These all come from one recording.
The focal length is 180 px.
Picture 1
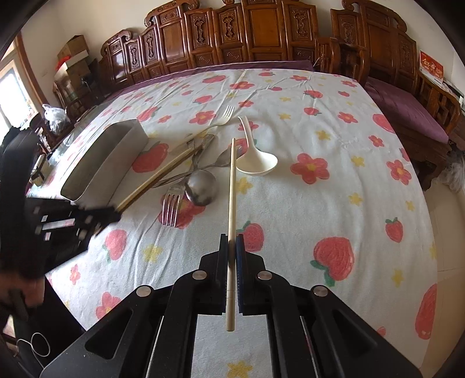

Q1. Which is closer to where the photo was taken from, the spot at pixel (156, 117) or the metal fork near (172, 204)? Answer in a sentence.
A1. The nearer to the camera, of the spot at pixel (156, 117) and the metal fork near (172, 204), is the metal fork near (172, 204).

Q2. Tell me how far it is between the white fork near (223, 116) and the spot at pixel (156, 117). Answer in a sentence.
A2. From the white fork near (223, 116) to the spot at pixel (156, 117) it is 19.2cm.

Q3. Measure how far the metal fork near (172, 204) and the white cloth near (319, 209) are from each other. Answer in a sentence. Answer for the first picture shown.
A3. The direct distance between the metal fork near (172, 204) and the white cloth near (319, 209) works out to 17.9cm.

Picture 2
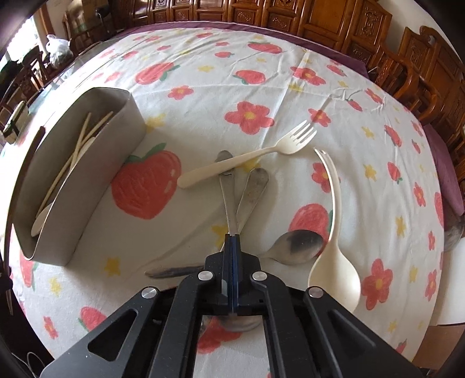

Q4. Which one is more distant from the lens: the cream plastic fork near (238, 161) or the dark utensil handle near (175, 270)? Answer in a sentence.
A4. Ranking the cream plastic fork near (238, 161) and the dark utensil handle near (175, 270) by depth, the farther comes out as the cream plastic fork.

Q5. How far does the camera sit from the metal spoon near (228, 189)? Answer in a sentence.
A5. The metal spoon near (228, 189) has a depth from the camera of 16.0cm.

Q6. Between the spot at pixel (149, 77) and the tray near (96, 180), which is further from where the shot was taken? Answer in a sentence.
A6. Ranking the tray near (96, 180) and the spot at pixel (149, 77) by depth, the farther comes out as the spot at pixel (149, 77).

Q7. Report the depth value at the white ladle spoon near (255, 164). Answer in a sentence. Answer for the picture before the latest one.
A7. The depth of the white ladle spoon near (255, 164) is 23.7cm.

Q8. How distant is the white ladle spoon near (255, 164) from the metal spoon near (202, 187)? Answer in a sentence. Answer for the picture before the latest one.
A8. In the real scene, the metal spoon near (202, 187) and the white ladle spoon near (255, 164) are separated by 7.7cm, point to point.

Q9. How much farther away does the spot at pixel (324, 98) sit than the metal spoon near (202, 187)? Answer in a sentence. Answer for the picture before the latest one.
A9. The depth gap between the metal spoon near (202, 187) and the farther spot at pixel (324, 98) is 11.4cm.

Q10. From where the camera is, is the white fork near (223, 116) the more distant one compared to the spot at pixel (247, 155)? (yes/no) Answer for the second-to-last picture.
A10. yes

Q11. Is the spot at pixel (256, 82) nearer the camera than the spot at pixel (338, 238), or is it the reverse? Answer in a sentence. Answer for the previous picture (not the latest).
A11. Of the spot at pixel (256, 82) and the spot at pixel (338, 238), the one in front from the camera's view is the spot at pixel (338, 238).

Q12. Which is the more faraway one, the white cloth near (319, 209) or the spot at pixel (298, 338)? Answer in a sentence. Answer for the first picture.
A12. Between the white cloth near (319, 209) and the spot at pixel (298, 338), the one lying at greater depth is the white cloth near (319, 209).

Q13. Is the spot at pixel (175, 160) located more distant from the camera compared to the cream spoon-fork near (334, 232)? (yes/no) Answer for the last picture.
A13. yes

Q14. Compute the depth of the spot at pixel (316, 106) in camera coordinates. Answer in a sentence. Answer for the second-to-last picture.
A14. The range from the camera to the spot at pixel (316, 106) is 31.7cm.

